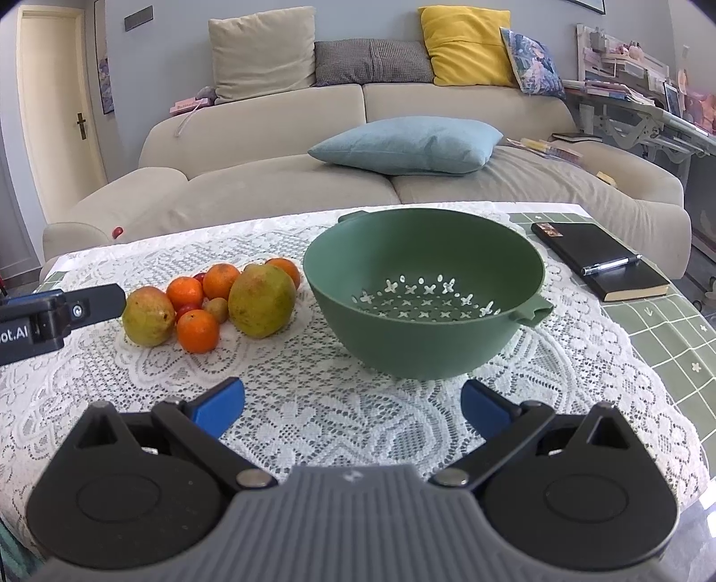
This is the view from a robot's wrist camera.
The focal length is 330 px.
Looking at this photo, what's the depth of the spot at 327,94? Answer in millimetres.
1136 millimetres.
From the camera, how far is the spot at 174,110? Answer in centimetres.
115.8 centimetres.
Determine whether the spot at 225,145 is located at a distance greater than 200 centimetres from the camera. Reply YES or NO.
NO.
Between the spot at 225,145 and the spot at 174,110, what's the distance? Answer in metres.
0.367 metres.
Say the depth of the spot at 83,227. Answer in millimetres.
681 millimetres.
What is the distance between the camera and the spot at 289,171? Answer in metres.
0.843 metres.
